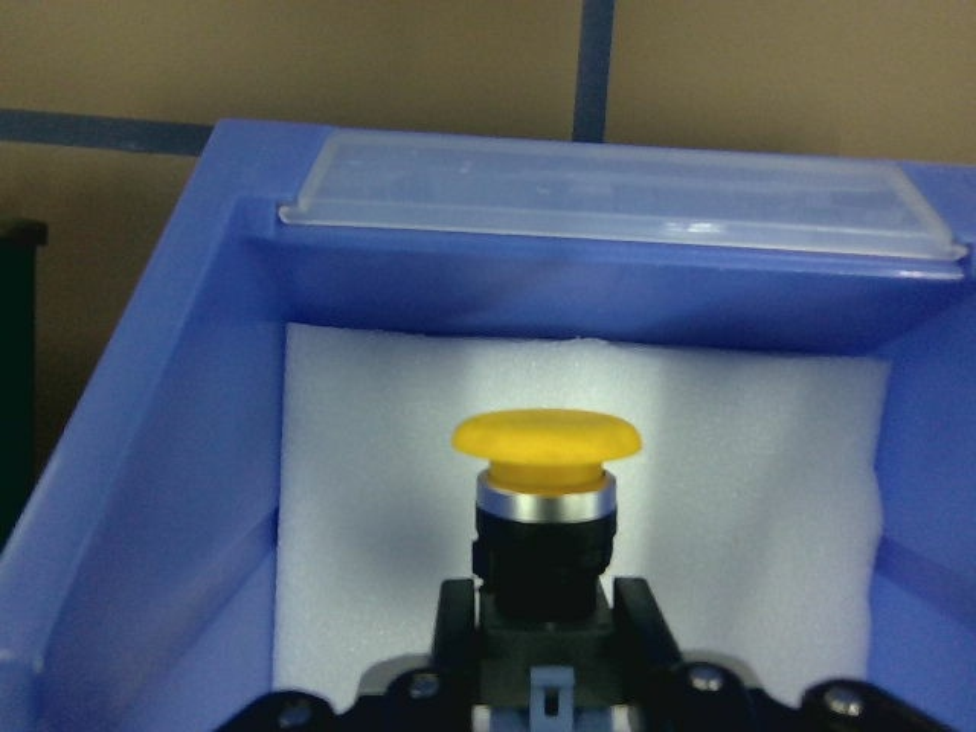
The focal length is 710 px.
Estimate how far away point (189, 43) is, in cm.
22.0
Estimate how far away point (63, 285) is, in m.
0.224
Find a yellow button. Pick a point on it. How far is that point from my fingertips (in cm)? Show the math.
Where the fingertips would meet: at (543, 621), depth ~ 16.0 cm
Yellow button: at (543, 450), depth ~ 14.4 cm
Ahead = object depth - fingertip depth = 14.4 - 16.0 = -1.6 cm
Right of the fingertips ~ -0.1 cm
Down from the fingertips ~ -4.0 cm
Distance = sqrt(ahead**2 + right**2 + down**2) = sqrt((-1.6)**2 + (-0.1)**2 + (-4.0)**2) = 4.3 cm
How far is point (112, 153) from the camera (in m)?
0.222
